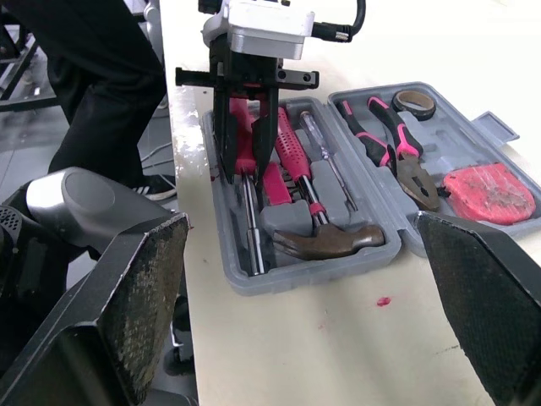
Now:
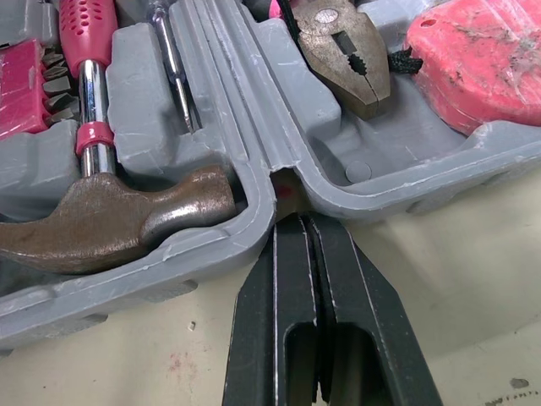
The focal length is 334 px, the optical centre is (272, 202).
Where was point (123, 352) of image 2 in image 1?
[332, 297]
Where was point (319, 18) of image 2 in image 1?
[405, 169]
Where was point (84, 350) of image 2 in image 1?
[314, 296]
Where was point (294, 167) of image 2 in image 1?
[405, 229]
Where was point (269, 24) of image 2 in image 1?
[382, 168]
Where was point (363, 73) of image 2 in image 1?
[427, 195]
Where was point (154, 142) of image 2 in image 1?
[344, 213]
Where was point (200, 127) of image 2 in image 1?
[357, 210]
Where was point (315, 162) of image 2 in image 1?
[413, 228]
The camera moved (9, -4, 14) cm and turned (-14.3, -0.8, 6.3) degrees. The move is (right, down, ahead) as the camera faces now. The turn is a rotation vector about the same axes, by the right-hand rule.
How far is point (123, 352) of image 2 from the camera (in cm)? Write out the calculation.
Match in image 1: (332, 297)
Lens distortion: small
With the camera's turn undone = (332, 297) rotated by (14.3, 0.8, -6.3) degrees = (340, 204)
Parallax in x = 340 - 123 = 217 px
Pixels from centre = 340 - 272 = 68 px
Depth = (focal length * move right - pixels from centre * move ahead) / parallax = (334 * 9 - 68 * 14) / 217 = (3006 - 952) / 217 = 2054 / 217 = 9.5 cm
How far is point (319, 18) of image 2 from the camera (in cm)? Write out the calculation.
Match in image 1: (405, 169)
Lens distortion: small
With the camera's turn undone = (405, 169) rotated by (14.3, 0.8, -6.3) degrees = (410, 64)
Parallax in x = 410 - 319 = 91 px
Pixels from centre = 410 - 272 = 138 px
Depth = (focal length * move right - pixels from centre * move ahead) / parallax = (334 * 9 - 138 * 14) / 91 = (3006 - 1932) / 91 = 1074 / 91 = 11.8 cm
